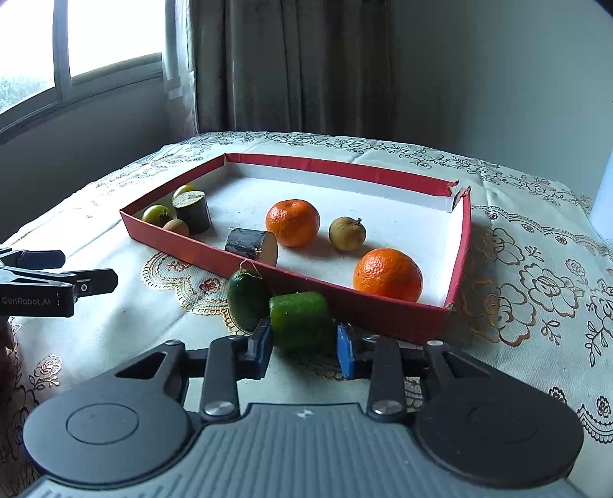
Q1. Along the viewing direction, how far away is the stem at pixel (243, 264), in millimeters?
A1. The stem at pixel (243, 264) sits about 178 millimeters away.

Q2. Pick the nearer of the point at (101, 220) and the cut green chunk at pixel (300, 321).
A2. It's the cut green chunk at pixel (300, 321).

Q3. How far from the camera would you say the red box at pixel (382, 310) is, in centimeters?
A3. Around 15.0 centimeters.

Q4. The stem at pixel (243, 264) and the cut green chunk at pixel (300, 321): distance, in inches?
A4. ~2.2 inches

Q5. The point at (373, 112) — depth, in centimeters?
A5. 111.5 centimeters or so.

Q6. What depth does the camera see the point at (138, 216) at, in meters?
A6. About 0.276 meters from the camera.

